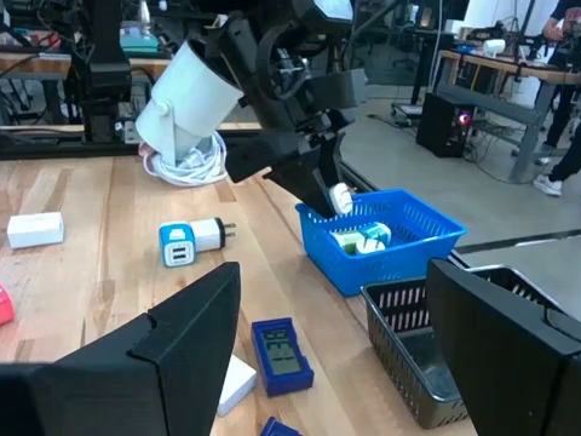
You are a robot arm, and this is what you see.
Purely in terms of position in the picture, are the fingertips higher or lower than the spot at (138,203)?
Lower

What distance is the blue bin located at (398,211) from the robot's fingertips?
397 millimetres

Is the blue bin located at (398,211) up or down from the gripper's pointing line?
Down

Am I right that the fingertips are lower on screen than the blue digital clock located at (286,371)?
No

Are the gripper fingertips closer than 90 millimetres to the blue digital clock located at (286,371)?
No

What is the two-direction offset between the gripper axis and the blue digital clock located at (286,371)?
Left 25 millimetres; down 155 millimetres

